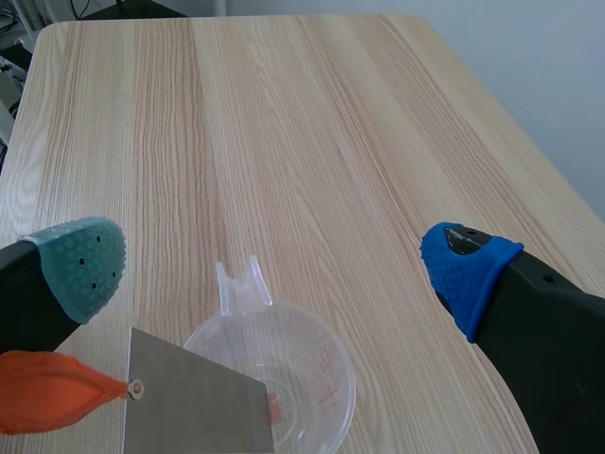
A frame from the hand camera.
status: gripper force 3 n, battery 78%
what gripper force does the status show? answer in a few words 3 n
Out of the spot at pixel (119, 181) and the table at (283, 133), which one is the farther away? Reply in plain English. It would be the table at (283, 133).
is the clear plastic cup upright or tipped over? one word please upright
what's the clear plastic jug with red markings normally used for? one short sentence it's used for measuring and pouring liquids or ingredients.
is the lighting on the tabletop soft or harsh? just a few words soft and fairly even
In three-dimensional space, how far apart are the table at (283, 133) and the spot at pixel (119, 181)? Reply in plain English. They're about 18.4 cm apart.
